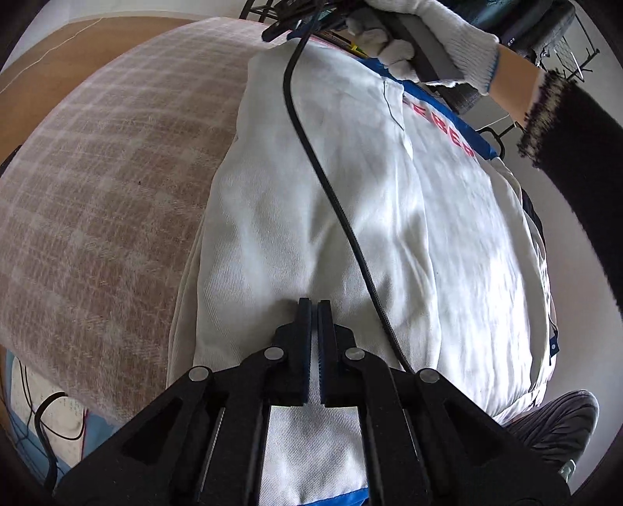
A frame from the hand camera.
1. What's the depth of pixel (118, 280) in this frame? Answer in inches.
About 4.4 inches from the camera.
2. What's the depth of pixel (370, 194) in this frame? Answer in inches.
About 6.7 inches from the camera.
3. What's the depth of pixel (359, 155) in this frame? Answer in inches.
About 7.3 inches from the camera.
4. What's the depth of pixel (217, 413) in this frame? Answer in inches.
About 2.4 inches from the camera.
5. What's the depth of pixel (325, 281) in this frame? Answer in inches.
About 5.3 inches from the camera.
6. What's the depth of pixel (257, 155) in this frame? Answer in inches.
About 5.7 inches from the camera.
